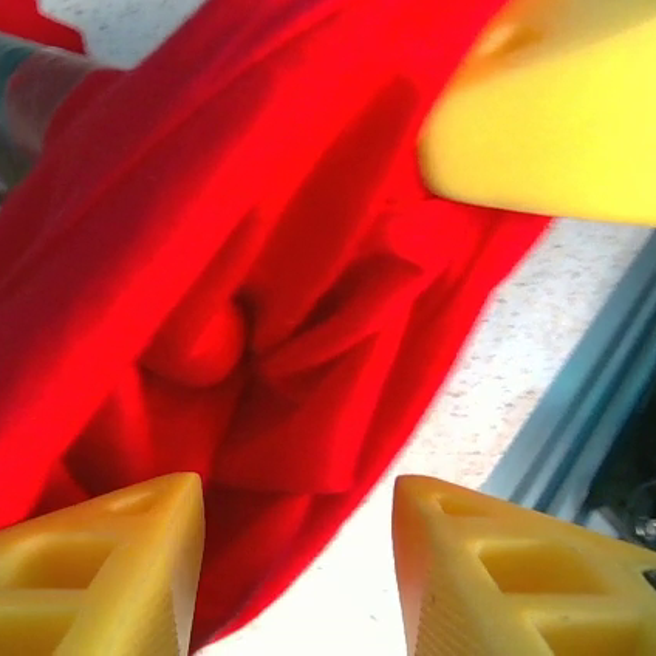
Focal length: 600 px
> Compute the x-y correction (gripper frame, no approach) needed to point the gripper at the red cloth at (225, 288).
Move 0.011 meters left and 0.031 meters up.
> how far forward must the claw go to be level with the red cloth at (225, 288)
Estimated 0.013 meters.
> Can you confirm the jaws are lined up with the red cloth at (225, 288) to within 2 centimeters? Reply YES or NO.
NO
